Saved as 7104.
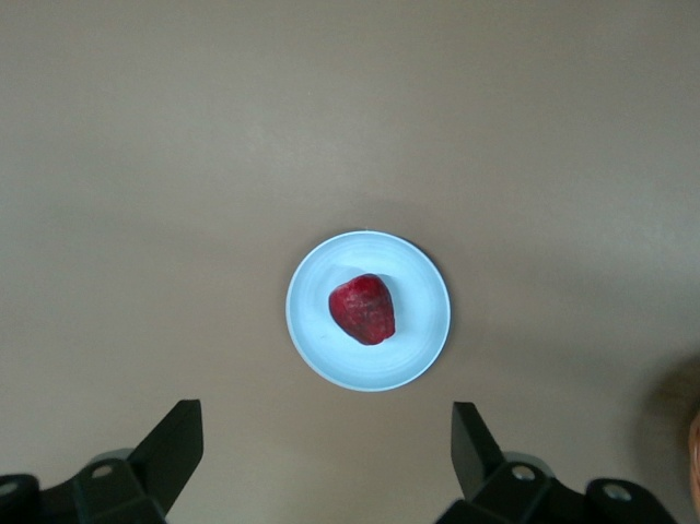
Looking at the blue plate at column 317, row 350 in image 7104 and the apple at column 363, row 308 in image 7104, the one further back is the blue plate.
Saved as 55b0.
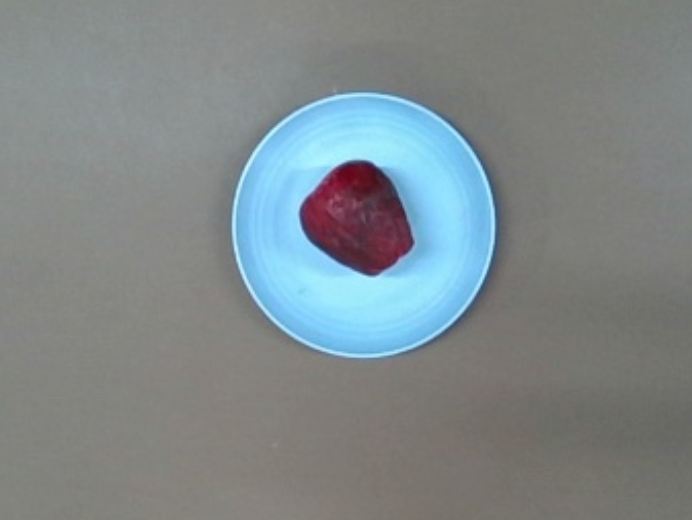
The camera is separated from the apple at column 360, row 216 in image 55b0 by 554 mm.
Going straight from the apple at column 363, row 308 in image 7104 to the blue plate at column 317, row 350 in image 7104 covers 112 mm.
